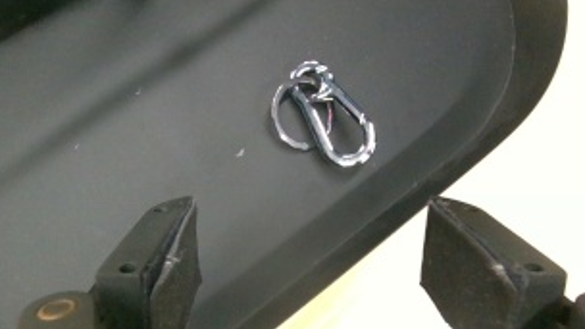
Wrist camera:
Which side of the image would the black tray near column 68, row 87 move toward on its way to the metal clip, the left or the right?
Right

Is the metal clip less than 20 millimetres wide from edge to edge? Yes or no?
No

